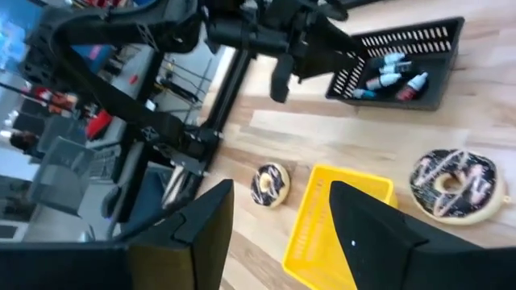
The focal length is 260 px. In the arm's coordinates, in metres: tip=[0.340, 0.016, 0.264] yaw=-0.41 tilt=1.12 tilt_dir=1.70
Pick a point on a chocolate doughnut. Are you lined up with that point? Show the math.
Chocolate doughnut: at (457, 185)
Where the gripper would land if lowered vertically: (460, 254)
Error right in the picture ≈ 0.024 m
Error up in the picture ≈ 0.065 m
Picture right, in the arm's axes = (cos(yaw), sin(yaw)) = (cos(-0.41), sin(-0.41)) = (0.917, -0.399)
Picture up, in the arm's axes = (-sin(yaw), cos(yaw)) = (0.399, 0.917)
Move = error right × picture right + error up × picture up = 0.024 × (0.917, -0.399) + 0.065 × (0.399, 0.917) = (0.048, 0.050) m
Goal = tip + move = (0.340, 0.016) + (0.048, 0.050) = (0.388, 0.066) m
Distance to move = √(0.048² + 0.050²) = 0.069 m
Lined up (within 0.02 m)? 0.069 ≥ 0.02, so no
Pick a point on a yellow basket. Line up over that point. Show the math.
Yellow basket: at (314, 258)
Where the gripper would land if lowered vertically: (460, 254)
Error right in the picture ≈ -0.173 m
Error up in the picture ≈ 0.010 m
Picture right, in the arm's axes = (cos(yaw), sin(yaw)) = (cos(-0.41), sin(-0.41)) = (0.917, -0.399)
Picture up, in the arm's axes = (-sin(yaw), cos(yaw)) = (0.399, 0.917)
Move = error right × picture right + error up × picture up = -0.173 × (0.917, -0.399) + 0.010 × (0.399, 0.917) = (-0.155, 0.078) m
Goal = tip + move = (0.340, 0.016) + (-0.155, 0.078) = (0.185, 0.094) m
Distance to move = √((-0.155)² + 0.078²) = 0.174 m
Lined up before the move (within 0.02 m)? 0.174 ≥ 0.02, so no
